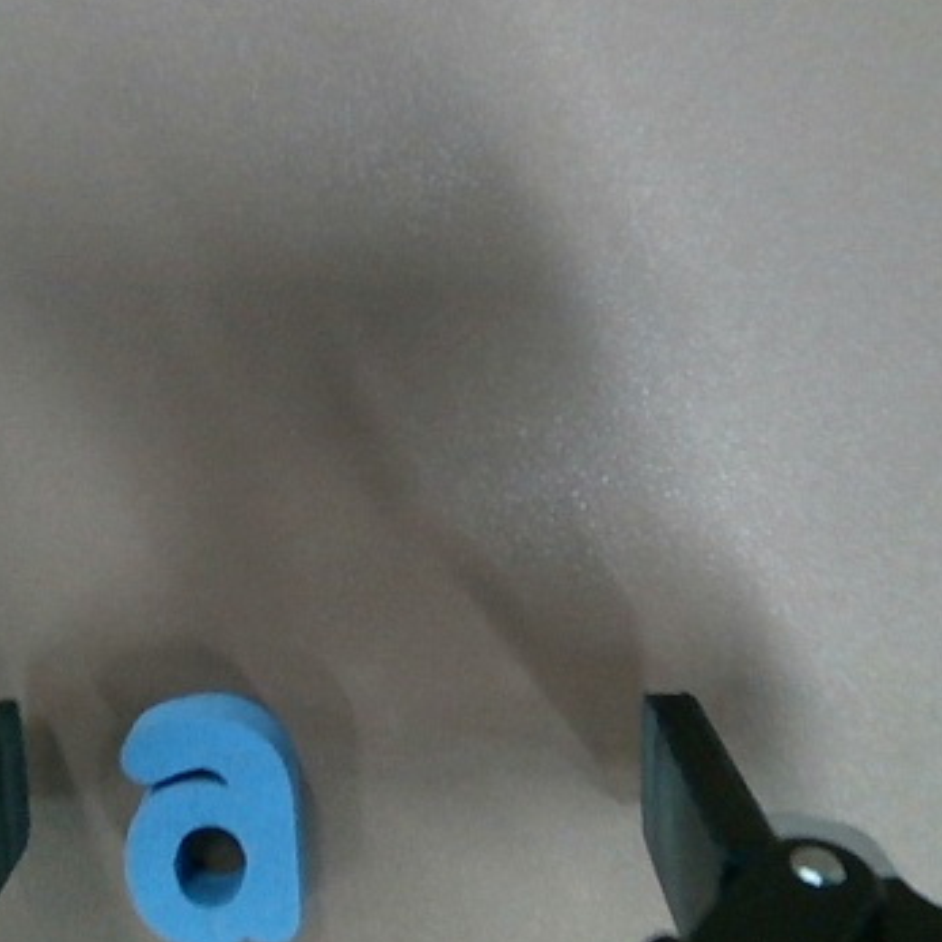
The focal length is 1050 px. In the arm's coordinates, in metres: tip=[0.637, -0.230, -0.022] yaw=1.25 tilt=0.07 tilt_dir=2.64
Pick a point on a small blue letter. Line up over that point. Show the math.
Small blue letter: at (215, 837)
Going straight down, the gripper lands at: (336, 715)
Offset right in the picture ≈ -0.016 m
Offset up in the picture ≈ -0.011 m
Picture right, in the arm's axes = (cos(yaw), sin(yaw)) = (cos(1.25), sin(1.25)) = (0.315, 0.949)
Picture up, in the arm's axes = (-sin(yaw), cos(yaw)) = (-0.949, 0.315)
Move = offset right · picture right + offset up · picture up = -0.016 · (0.315, 0.949) + (-0.011) · (-0.949, 0.315) = (0.005, -0.019) m
Target = tip + move = (0.637, -0.230) + (0.005, -0.019) = (0.642, -0.249) m
Distance to move = √(0.005² + (-0.019)²) = 0.01965 m
Lined up already (within 0.02 m)? 0.01965 < 0.02, so yes
